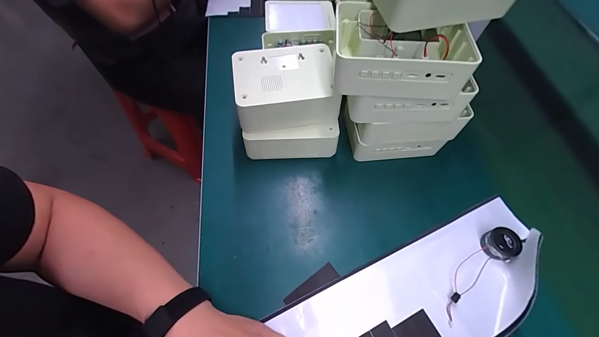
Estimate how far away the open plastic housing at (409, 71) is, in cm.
31.2
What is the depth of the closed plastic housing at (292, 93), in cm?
39.5
